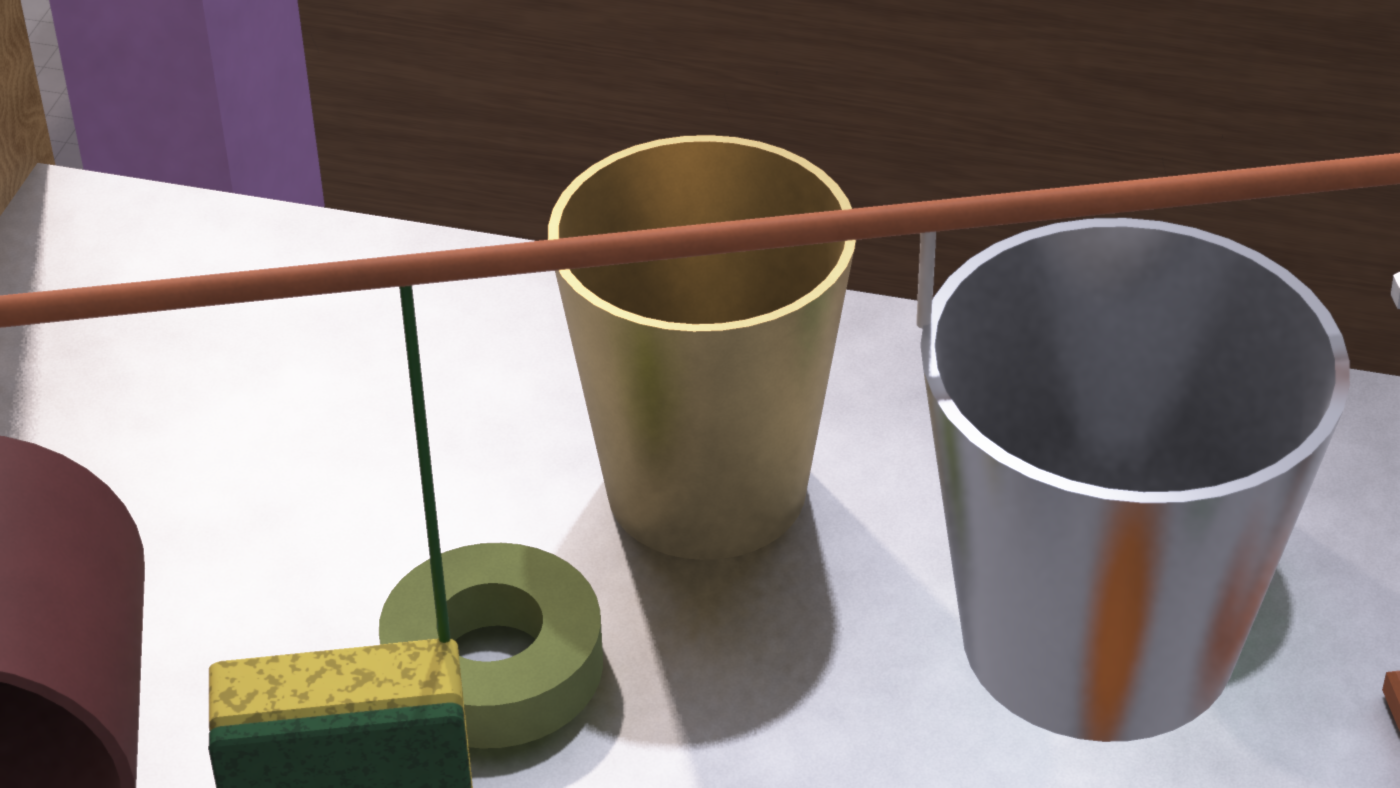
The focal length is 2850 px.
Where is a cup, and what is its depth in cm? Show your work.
Position in the image: (1128, 408)
Opposite edges: (993, 697), (1191, 228)
Size in pixels = sqrt((1191 - 993)^2 + (697 - 228)^2) = 509 px
Physical size ≈ 11.5 cm
Distance from the camera = focal length * physical size / size in pixels = 2850 * 11.5 / 509 = 64.4 cm
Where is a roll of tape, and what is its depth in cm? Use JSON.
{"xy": [520, 602], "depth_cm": 86.7}
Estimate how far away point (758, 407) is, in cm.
84.5
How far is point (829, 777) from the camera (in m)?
0.832
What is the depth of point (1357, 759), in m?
0.834
